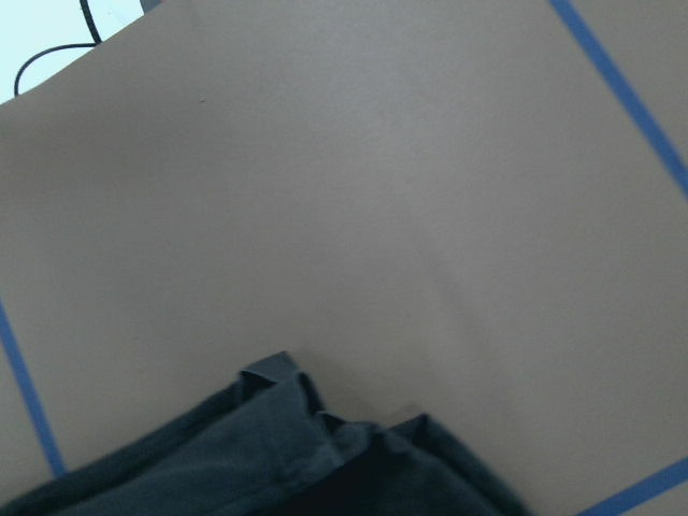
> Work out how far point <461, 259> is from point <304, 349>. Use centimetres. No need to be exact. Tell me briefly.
The distance separating point <461, 259> and point <304, 349> is roughly 10cm.
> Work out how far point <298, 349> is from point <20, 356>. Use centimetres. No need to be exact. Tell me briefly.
The distance separating point <298, 349> and point <20, 356> is roughly 18cm.
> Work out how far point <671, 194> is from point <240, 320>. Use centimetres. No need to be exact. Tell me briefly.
The distance separating point <671, 194> and point <240, 320> is roughly 25cm.
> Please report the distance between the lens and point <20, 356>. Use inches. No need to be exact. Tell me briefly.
Relative to the camera, point <20, 356> sits at a depth of 13in.
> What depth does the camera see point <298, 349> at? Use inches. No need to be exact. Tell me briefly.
In camera coordinates, point <298, 349> has a depth of 11in.
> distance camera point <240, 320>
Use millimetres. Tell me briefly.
The range from the camera to point <240, 320> is 297mm.
